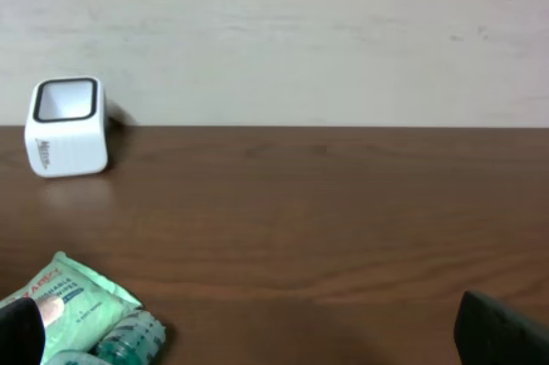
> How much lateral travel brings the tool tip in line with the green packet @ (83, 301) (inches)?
Left 4.4 inches.
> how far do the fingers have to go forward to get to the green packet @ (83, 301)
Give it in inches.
5.9 inches.
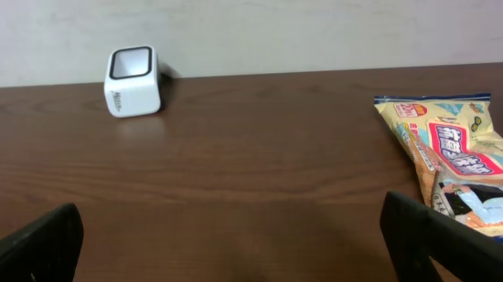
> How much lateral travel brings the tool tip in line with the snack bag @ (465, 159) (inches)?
Right 10.0 inches.
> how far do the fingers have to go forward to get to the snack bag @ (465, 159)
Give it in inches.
7.6 inches.
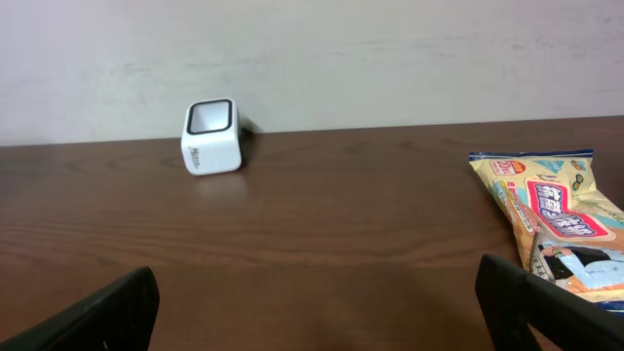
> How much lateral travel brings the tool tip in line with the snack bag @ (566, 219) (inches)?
Right 10.1 inches.
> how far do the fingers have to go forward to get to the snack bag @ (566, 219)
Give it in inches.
7.7 inches.
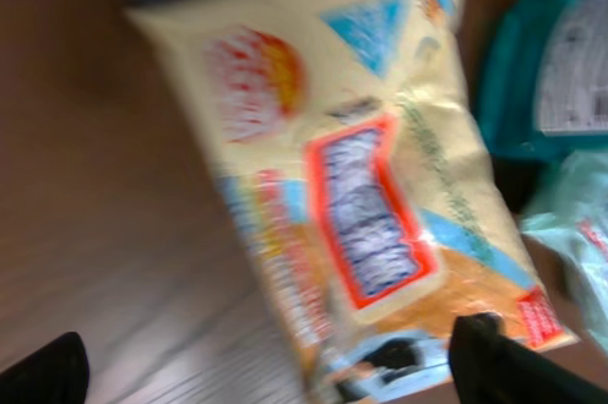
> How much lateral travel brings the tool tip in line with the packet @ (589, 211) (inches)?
Right 6.1 inches.
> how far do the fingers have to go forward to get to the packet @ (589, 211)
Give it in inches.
3.9 inches.
